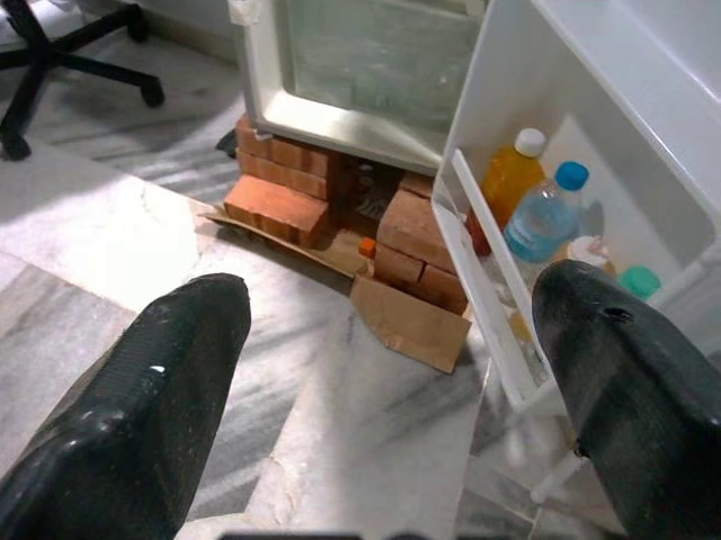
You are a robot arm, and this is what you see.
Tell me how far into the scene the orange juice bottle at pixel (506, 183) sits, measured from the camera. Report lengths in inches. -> Roughly 19.7 in from the viewpoint.
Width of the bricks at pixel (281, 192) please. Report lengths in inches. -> 4.0 in, roughly.
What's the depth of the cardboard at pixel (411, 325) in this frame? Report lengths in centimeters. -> 83.4 cm, roughly.
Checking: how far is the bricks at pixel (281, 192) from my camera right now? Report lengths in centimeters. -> The bricks at pixel (281, 192) sits about 93.8 cm away.
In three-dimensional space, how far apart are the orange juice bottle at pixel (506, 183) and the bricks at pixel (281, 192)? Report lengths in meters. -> Roughly 0.551 m.
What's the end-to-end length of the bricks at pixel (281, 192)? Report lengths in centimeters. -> 20.5 cm end to end.
